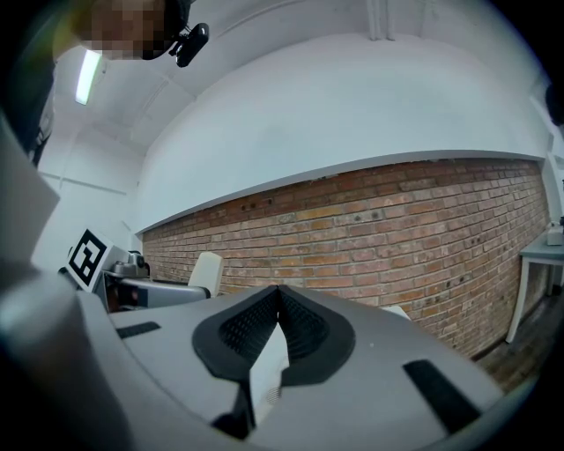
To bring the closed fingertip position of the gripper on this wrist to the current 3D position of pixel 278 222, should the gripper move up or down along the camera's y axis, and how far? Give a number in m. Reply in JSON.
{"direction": "up", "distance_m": 0.056}

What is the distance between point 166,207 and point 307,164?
1322 mm

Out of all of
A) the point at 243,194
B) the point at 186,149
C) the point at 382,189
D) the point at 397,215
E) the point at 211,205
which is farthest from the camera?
the point at 186,149

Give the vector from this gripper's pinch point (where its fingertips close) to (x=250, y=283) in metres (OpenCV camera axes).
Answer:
(-0.180, 0.313, 0.650)

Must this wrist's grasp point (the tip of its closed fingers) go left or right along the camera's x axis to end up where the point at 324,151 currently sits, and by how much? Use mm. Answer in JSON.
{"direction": "right", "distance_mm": 198}

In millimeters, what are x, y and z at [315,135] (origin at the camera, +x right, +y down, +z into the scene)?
(163, -416, 555)

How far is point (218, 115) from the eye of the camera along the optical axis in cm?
89.9

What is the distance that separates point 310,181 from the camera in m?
0.69

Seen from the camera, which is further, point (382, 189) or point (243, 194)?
point (243, 194)

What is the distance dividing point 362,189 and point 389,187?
13.6cm

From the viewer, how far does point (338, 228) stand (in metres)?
0.61

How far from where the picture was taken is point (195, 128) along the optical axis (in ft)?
3.39

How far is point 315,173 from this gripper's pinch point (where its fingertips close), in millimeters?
580

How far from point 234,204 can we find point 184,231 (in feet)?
2.17

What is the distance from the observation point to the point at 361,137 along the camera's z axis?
47.4 cm

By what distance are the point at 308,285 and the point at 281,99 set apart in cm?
110.1

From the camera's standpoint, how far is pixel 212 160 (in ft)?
2.68

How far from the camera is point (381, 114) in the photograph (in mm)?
439

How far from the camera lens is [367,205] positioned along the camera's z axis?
0.57 m

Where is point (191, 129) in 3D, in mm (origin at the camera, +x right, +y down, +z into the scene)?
(-931, -965, 1059)

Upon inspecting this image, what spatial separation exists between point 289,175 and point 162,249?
1.70 m

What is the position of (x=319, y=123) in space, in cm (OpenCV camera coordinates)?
(18.6, -48.8, 55.3)

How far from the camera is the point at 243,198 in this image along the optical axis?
84.5 centimetres

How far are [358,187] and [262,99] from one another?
85.9 centimetres

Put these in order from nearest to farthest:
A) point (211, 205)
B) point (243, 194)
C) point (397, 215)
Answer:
point (397, 215) → point (243, 194) → point (211, 205)

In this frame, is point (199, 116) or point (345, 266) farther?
point (199, 116)

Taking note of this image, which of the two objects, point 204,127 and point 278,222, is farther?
point 204,127
